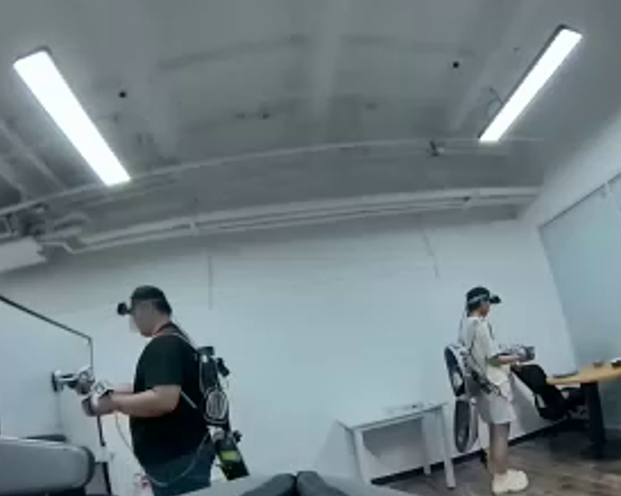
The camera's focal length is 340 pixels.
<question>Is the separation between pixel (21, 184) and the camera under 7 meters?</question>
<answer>Yes.</answer>
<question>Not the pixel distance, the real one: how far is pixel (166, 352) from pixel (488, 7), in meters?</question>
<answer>3.813 meters.</answer>
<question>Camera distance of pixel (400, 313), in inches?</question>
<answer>143.3 inches.</answer>
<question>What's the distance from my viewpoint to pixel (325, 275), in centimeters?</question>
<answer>370.1 centimeters.</answer>
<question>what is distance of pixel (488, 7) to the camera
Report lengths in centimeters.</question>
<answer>275.8 centimeters.</answer>
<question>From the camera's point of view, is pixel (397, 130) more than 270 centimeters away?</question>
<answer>Yes.</answer>
